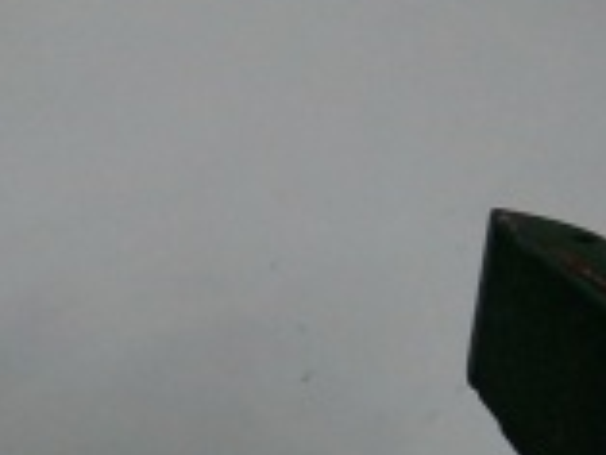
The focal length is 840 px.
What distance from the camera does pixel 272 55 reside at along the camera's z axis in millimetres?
220

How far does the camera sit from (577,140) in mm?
230

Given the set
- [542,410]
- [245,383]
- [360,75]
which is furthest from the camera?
[360,75]

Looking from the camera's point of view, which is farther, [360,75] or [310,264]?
[360,75]

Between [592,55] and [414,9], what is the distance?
5.2cm

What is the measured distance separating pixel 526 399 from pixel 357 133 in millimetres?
119

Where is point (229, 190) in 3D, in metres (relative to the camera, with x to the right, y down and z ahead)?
(-0.017, -0.008, 0.185)

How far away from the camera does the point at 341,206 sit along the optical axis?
191 millimetres

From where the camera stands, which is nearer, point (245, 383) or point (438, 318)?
point (245, 383)

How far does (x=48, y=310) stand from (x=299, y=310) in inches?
1.94

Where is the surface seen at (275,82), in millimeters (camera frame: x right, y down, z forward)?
(-8, -36, 213)

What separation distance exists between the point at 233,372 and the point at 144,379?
17 millimetres

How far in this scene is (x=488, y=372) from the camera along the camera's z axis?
105 millimetres

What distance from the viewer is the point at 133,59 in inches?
8.03

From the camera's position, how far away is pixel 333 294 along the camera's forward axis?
0.570 ft

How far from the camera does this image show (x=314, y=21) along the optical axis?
23.5 cm

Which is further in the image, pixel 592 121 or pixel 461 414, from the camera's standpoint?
pixel 592 121

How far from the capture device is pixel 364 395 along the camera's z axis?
0.161 meters

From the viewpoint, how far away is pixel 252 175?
19.0 cm

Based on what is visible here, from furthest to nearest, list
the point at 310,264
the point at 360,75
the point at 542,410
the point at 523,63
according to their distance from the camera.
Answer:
the point at 523,63 > the point at 360,75 > the point at 310,264 > the point at 542,410

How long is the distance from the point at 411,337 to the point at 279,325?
0.027 metres

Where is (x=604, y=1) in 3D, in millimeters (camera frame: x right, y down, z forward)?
(91, -70, 282)

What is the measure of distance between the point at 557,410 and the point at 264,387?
7.1cm
